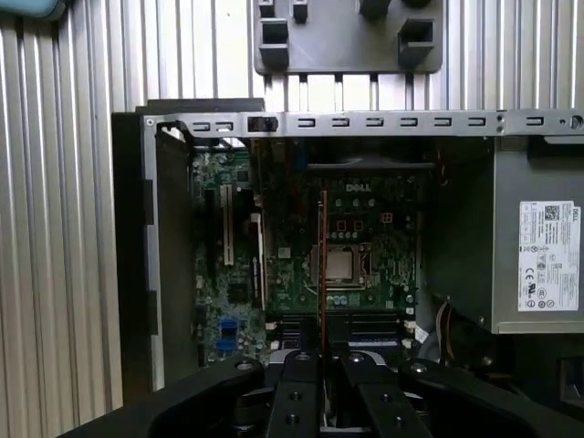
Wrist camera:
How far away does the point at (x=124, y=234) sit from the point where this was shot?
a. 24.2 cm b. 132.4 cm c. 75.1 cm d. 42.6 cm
a
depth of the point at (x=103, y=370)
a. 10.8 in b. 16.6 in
b
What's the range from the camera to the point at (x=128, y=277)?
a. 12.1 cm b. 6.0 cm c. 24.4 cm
c
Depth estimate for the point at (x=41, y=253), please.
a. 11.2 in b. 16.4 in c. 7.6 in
b
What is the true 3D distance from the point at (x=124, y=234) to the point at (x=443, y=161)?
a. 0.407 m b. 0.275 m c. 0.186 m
b
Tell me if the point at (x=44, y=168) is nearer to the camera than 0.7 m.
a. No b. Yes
b
